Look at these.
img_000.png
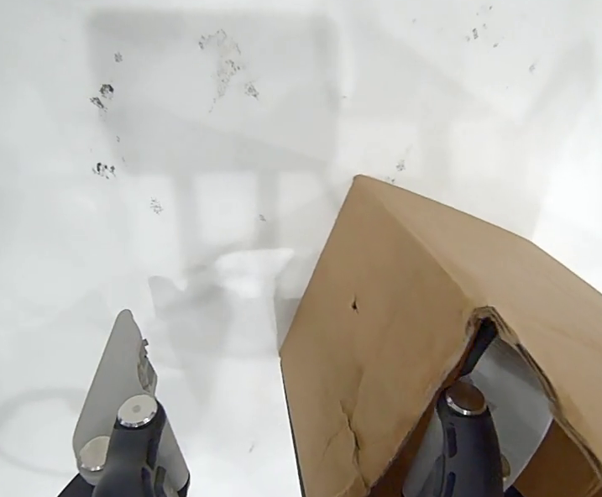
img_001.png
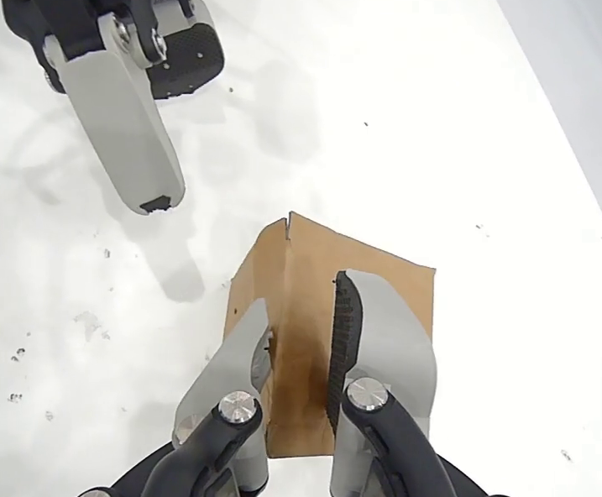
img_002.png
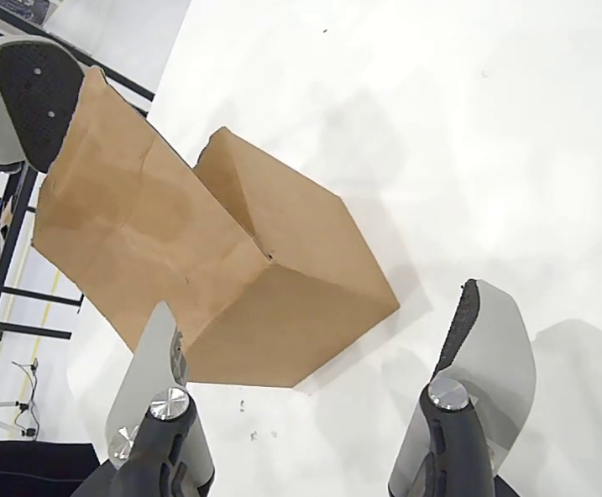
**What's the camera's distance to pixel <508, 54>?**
about 18 cm

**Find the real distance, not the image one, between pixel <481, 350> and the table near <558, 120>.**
about 12 cm

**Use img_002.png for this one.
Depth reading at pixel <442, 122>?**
about 20 cm

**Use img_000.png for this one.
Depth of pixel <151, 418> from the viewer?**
about 8 cm

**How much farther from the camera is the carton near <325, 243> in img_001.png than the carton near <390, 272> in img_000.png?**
4 cm

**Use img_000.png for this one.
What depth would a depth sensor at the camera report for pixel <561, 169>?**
about 15 cm

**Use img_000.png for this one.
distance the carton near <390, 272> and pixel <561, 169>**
about 10 cm

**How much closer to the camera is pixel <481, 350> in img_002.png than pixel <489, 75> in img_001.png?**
27 cm

